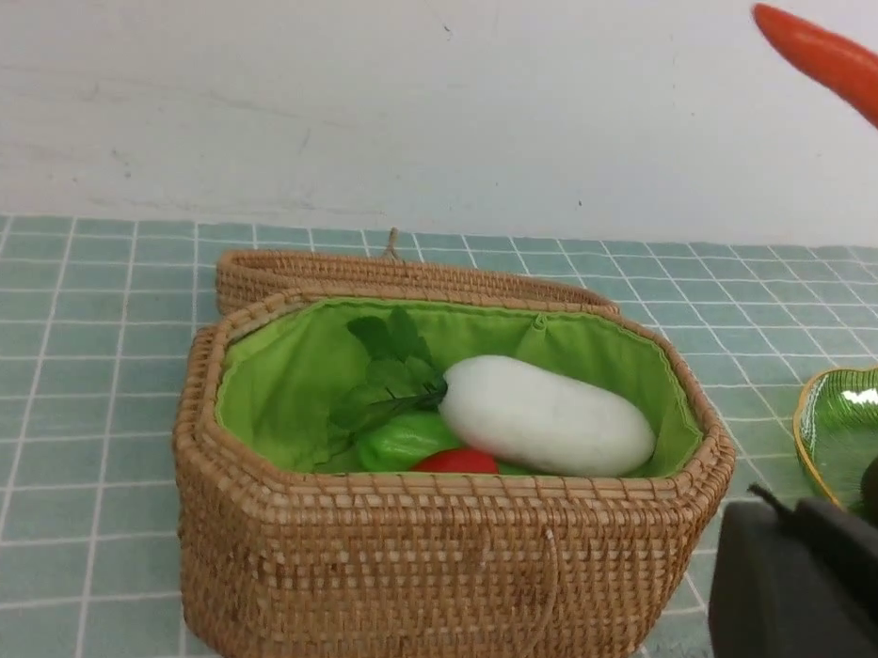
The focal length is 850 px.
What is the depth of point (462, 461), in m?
0.444
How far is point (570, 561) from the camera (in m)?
0.393
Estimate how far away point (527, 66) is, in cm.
74.3
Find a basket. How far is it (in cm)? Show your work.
Pixel: (365, 574)
Endpoints: (176, 479), (729, 479)
Size in the image = 729 - 176 = 553 px
Physical size: about 26.3 cm
Distance = focal length * physical size / size in the image = 850 * 26.3 / 553 = 40.4 cm
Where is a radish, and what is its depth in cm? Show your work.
Pixel: (553, 424)
Endpoints: (446, 388), (650, 457)
Size in the image = sqrt((650 - 446)^2 + (457 - 388)^2) = 215 px
Physical size: about 11.6 cm
Distance = focal length * physical size / size in the image = 850 * 11.6 / 215 = 45.9 cm
